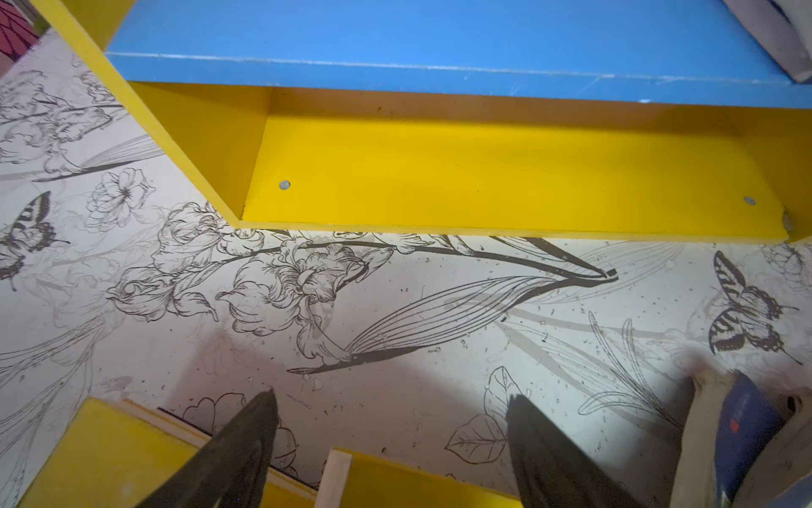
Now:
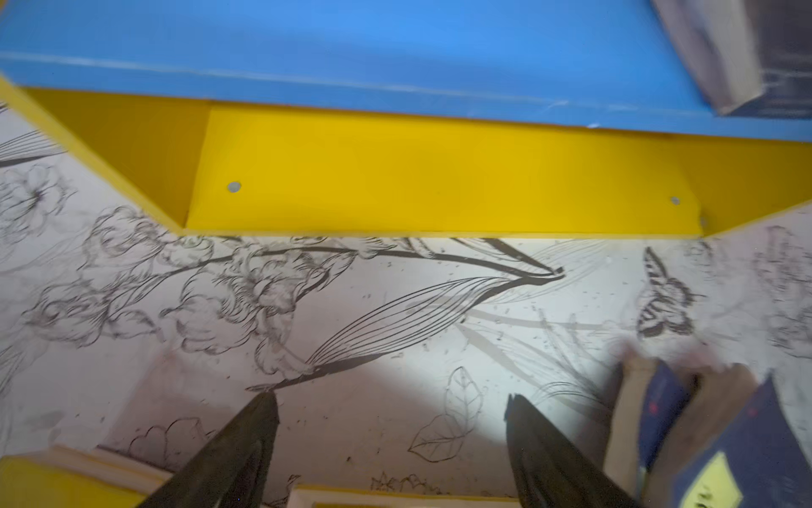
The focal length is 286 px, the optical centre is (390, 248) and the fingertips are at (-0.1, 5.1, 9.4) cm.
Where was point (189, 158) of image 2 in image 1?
[248, 158]
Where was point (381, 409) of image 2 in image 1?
[417, 403]
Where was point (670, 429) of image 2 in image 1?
[759, 454]
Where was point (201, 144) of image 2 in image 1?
[258, 148]
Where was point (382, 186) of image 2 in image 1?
[421, 184]
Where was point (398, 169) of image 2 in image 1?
[436, 169]
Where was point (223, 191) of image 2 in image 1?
[275, 189]
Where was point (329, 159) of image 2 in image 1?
[370, 160]
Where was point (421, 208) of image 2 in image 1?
[457, 206]
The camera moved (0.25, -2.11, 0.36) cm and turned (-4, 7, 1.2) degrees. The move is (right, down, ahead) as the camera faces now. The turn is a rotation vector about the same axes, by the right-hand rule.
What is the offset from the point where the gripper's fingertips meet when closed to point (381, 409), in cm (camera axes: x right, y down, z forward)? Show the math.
Match in image 1: (417, 403)
Lens distortion: small
Corrected for the turn = (417, 403) rotated by (4, -7, -1.2) degrees = (385, 377)
Disparity in y = 377 − 409 = -32 px
Pixels from centre = 377 − 248 = 129 px
Depth = (focal length × move down − pixels from centre × move ahead) ÷ disparity = (286 × (-2.11) − 129 × 0.36) ÷ (-32) = (-603.46 − 46.44) ÷ (-32) = -649.9 ÷ (-32) = 20.3 cm
Right of the camera ≈ -0.6 cm
Down from the camera ≈ 10.8 cm
From the fingertips = (right, down, depth) − fingertips = (-0.6, 10.8, 20.3) − (-0.1, 5.1, 9.4) = (-0.5, 5.7, 10.9) cm
Between the fingers? no
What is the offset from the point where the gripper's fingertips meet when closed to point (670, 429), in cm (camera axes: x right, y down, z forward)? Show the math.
Match in image 1: (759, 454)
Lens distortion: small
Corrected for the turn = (759, 454) rotated by (4, -7, -1.2) degrees = (669, 396)
Disparity in y = 396 − 429 = -33 px
Pixels from centre = 396 − 248 = 148 px
Depth = (focal length × move down − pixels from centre × move ahead) ÷ disparity = (286 × (-2.11) − 148 × 0.36) ÷ (-33) = (-603.46 − 53.28) ÷ (-33) = -656.74 ÷ (-33) = 19.9 cm
Right of the camera ≈ 19.7 cm
Down from the camera ≈ 11.9 cm
From the fingertips = (right, down, depth) − fingertips = (19.7, 11.9, 19.9) − (-0.1, 5.1, 9.4) = (19.8, 6.8, 10.5) cm
Between the fingers? no
